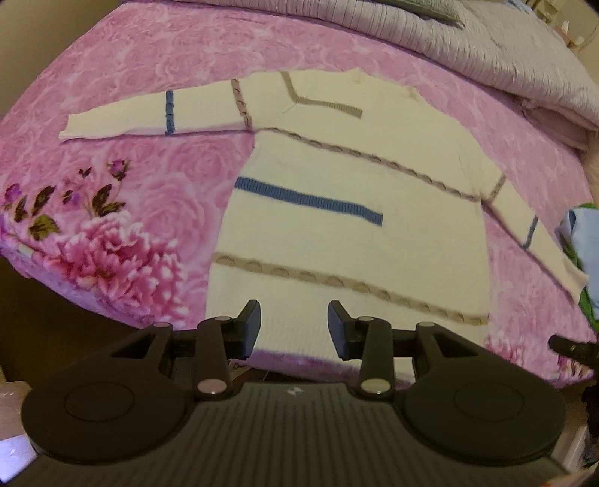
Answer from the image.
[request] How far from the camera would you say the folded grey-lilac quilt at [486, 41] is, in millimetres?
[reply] 586 millimetres.
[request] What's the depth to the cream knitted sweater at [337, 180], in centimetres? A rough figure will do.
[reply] 42 centimetres.
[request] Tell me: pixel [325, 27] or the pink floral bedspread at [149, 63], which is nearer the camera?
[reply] The pink floral bedspread at [149, 63].
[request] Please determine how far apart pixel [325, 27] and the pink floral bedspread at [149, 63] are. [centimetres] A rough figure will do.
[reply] 50 centimetres.
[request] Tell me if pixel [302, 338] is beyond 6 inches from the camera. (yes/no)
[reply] Yes.
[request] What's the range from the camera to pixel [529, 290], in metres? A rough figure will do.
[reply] 0.41 metres.
